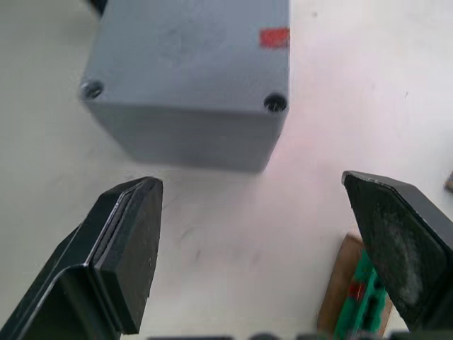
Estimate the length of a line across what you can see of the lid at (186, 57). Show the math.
Real size ≈ 7.0 cm
Edge pixels: (90, 57), (288, 57)
Size in pixels = 288 − 90 = 198 px
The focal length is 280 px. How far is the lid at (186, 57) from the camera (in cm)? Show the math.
Depth = focal length × real size ÷ size in pixels = 280 × 7.0 ÷ 198 = 9.9 cm
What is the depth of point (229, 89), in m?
0.095
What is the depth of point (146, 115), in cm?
10.0
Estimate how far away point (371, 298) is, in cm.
11.5
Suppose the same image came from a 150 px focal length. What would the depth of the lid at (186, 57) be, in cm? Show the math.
Depth = focal length × real size ÷ size in pixels = 150 × 7.0 ÷ 198 = 5.3 cm
